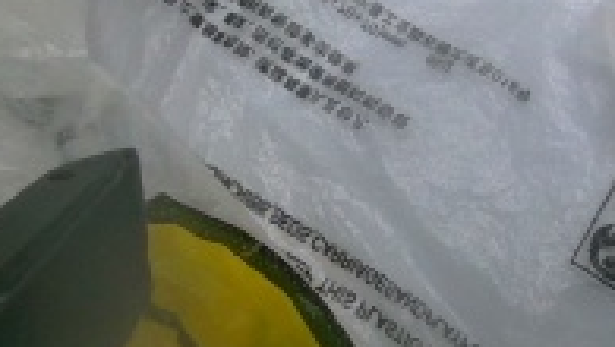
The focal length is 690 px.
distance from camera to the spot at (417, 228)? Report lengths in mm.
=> Roughly 140 millimetres.
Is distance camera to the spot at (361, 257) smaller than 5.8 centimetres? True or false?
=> False.
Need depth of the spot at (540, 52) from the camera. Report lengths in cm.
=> Roughly 14.4 centimetres.
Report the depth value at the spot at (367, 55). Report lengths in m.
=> Roughly 0.150 metres.
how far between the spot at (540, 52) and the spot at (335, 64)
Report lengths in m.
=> Roughly 0.045 metres.
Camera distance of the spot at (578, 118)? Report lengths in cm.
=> Roughly 13.9 centimetres.
